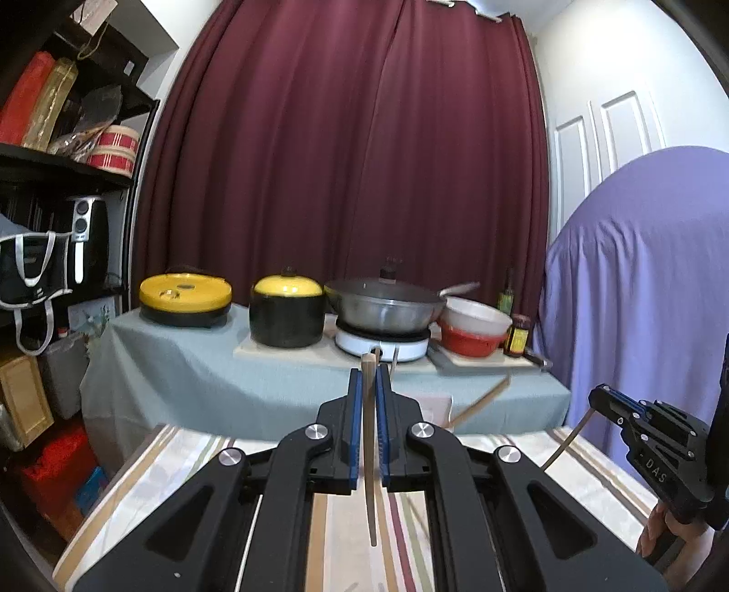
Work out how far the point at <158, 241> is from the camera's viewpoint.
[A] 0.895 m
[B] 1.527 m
A
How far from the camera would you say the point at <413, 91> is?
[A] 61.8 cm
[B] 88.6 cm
B
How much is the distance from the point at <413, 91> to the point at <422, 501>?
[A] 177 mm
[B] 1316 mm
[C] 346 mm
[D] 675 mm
B
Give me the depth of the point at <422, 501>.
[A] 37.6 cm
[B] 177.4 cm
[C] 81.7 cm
A
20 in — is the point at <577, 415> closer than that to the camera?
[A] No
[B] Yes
A
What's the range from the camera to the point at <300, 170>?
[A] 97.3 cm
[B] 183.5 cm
A
